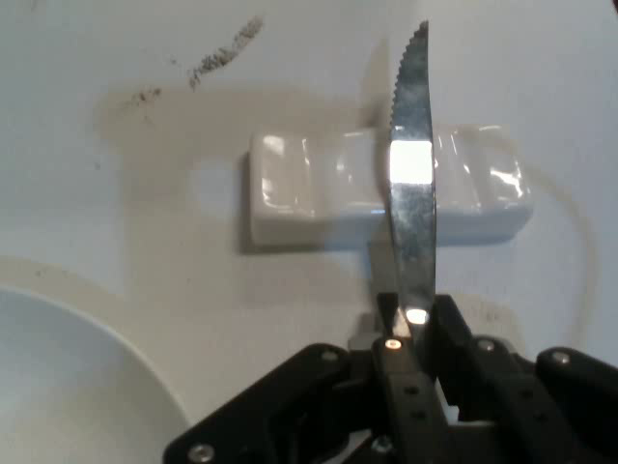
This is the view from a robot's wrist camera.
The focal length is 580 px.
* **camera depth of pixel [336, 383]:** 0.132m
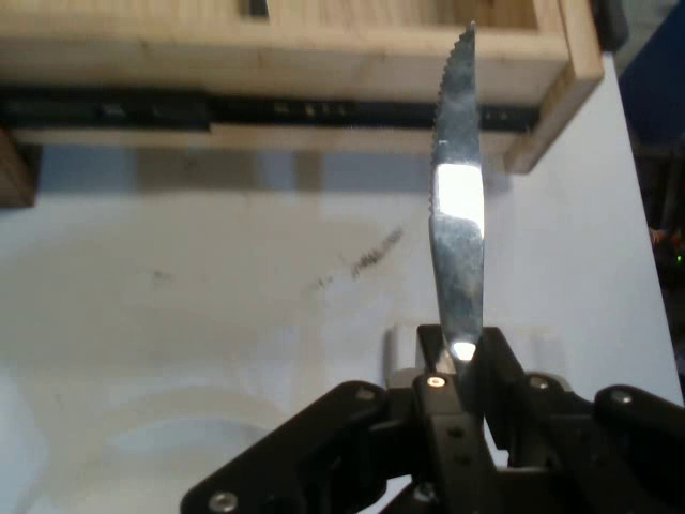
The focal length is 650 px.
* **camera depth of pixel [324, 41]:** 0.318m
